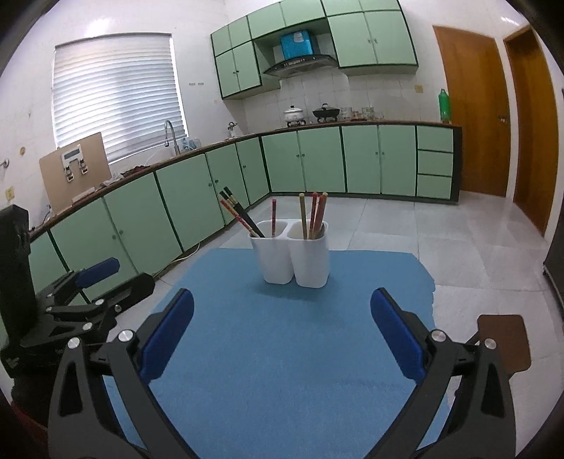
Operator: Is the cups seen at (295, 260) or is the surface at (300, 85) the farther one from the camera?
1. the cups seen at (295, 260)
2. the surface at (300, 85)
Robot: 2. the surface at (300, 85)
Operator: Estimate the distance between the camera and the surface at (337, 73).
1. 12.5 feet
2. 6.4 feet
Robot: 2. 6.4 feet
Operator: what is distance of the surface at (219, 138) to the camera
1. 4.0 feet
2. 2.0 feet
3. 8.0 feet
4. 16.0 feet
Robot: 3. 8.0 feet
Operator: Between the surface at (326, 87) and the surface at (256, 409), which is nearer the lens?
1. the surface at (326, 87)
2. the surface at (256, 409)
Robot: 2. the surface at (256, 409)
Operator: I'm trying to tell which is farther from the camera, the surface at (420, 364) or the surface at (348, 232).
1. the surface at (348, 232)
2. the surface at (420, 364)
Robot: 1. the surface at (348, 232)
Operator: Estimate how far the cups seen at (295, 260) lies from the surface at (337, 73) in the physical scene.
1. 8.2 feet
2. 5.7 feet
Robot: 1. 8.2 feet
